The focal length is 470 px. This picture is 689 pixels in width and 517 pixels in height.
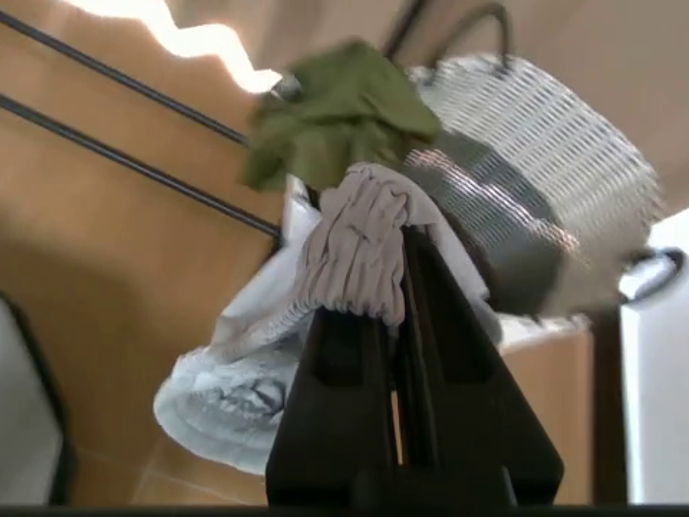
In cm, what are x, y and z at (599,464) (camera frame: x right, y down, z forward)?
(52.4, 42.4, 94.4)

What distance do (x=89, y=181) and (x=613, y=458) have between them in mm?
1102

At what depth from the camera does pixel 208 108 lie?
888mm

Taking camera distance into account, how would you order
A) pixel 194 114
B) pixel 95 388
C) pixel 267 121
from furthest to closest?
pixel 194 114 → pixel 95 388 → pixel 267 121

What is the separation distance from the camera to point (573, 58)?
2.844 feet

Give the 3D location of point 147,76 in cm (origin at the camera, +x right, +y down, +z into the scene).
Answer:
(-36.4, -33.5, 85.8)

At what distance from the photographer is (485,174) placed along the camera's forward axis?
770 mm

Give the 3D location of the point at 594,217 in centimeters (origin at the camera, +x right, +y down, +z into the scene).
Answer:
(37.0, -6.0, 68.2)

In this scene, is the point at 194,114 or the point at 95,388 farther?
the point at 194,114

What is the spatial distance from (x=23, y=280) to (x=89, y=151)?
0.775 ft

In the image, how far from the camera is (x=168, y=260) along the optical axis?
76.1 cm

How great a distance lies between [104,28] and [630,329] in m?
1.231

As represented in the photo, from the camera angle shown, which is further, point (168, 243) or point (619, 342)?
point (619, 342)

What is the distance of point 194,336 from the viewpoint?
0.739 m

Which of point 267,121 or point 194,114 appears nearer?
point 267,121

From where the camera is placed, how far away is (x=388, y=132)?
0.434 metres

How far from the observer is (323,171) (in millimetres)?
429

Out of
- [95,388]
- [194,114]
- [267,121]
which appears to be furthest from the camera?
[194,114]

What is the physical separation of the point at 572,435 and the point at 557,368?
14.0 centimetres

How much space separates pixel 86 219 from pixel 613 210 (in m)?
0.796

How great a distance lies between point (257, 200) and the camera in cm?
86.1

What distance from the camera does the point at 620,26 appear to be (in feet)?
2.618

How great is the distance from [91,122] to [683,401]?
46.18 inches
